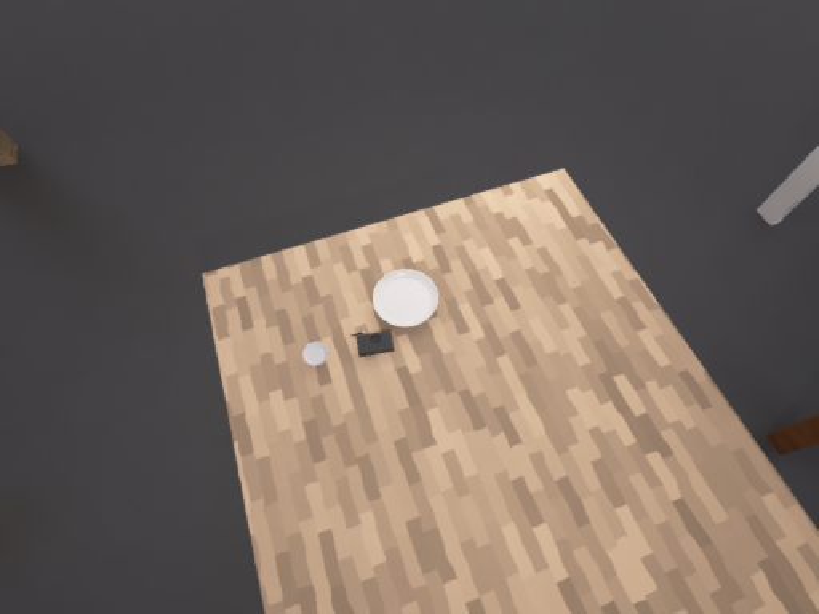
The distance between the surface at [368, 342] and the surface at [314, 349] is 110 mm.
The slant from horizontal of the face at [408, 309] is 0°.
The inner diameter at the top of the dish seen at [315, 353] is 48 mm.
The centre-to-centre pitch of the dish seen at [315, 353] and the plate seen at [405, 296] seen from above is 215 mm.
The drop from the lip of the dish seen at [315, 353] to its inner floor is 7 mm.
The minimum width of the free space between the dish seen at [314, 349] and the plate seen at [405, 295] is 122 mm.
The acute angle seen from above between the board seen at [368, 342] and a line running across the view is 10°.
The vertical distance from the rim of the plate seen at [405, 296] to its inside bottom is 12 mm.
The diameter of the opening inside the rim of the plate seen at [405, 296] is 134 mm.
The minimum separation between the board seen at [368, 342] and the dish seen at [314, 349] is 58 mm.
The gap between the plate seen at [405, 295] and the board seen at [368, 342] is 12 mm.
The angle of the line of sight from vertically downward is 29°.
